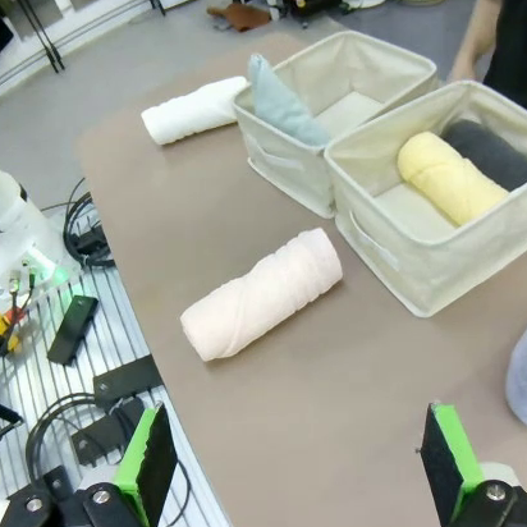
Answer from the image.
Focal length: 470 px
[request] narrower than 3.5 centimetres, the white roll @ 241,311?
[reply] No.
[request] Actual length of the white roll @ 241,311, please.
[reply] Around 21.3 centimetres.
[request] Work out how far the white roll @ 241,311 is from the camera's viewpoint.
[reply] Around 56.5 centimetres.
